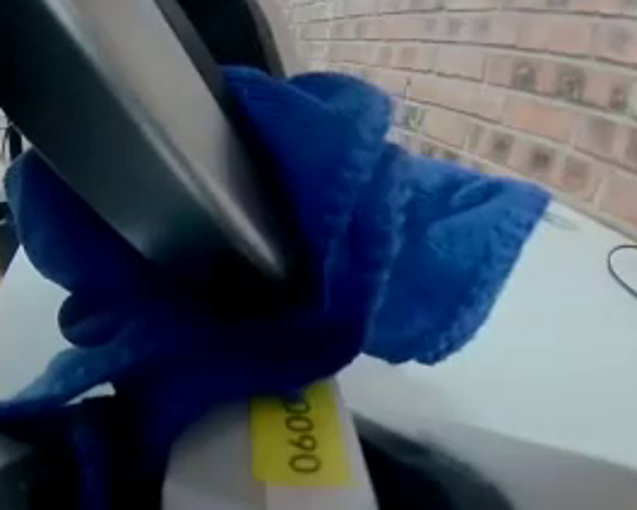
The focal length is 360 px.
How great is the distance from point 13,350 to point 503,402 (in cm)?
20.2

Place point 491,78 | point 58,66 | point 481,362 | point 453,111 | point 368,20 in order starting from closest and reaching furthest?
point 58,66 < point 481,362 < point 491,78 < point 453,111 < point 368,20

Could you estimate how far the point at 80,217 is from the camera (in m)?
0.083

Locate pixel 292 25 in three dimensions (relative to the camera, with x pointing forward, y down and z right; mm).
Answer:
(1152, -823, -70)

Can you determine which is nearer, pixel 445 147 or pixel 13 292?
pixel 13 292

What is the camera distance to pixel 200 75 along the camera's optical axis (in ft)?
0.219

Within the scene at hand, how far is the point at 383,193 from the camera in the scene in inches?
2.95

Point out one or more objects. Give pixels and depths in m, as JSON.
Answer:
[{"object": "cloth", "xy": [320, 208], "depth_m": 0.075}]

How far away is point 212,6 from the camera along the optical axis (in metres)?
0.098

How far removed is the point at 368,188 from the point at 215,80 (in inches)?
1.59

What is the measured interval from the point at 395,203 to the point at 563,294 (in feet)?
0.794

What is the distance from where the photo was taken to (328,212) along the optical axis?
0.075m

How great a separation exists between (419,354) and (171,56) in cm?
8.7

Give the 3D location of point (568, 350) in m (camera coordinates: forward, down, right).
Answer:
(0.193, 0.056, 0.142)

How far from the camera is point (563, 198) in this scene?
0.479 metres

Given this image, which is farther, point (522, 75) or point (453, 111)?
point (453, 111)

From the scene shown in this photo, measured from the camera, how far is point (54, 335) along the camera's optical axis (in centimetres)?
12.2

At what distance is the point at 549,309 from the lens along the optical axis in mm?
229
